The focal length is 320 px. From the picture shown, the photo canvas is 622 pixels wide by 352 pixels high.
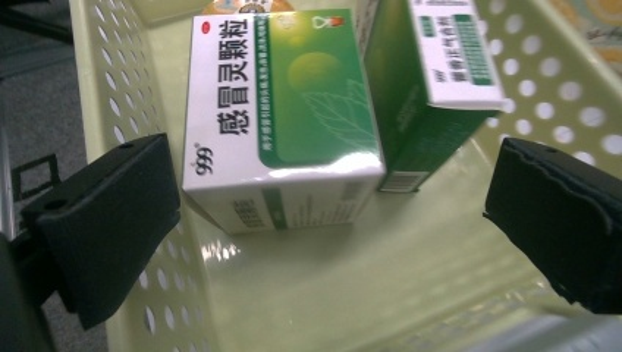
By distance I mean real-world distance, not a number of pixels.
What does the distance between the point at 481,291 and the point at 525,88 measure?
0.11 m

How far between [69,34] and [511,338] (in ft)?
4.38

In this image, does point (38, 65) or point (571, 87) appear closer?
point (571, 87)

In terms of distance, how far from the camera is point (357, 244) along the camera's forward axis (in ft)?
0.61

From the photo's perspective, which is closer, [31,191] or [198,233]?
[198,233]

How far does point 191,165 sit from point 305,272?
9.2 centimetres

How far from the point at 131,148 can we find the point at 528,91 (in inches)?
7.32

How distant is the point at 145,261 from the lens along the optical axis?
0.07 m

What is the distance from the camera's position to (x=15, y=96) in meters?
0.97

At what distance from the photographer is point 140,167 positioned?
0.07 m

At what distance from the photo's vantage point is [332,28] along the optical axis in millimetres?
147

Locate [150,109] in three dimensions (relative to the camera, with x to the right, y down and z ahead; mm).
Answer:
(-97, -40, 190)

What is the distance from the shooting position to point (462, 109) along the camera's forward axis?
11.5cm

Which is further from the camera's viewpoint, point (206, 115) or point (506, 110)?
point (506, 110)

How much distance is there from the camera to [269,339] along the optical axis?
16.5 centimetres

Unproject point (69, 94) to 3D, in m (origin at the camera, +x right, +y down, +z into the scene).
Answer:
(-0.750, -0.254, 0.981)

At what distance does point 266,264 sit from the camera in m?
0.18

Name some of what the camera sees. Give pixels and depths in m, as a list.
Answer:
- white-and-green medicine box (283,116): 0.130 m
- green box (432,81): 0.117 m
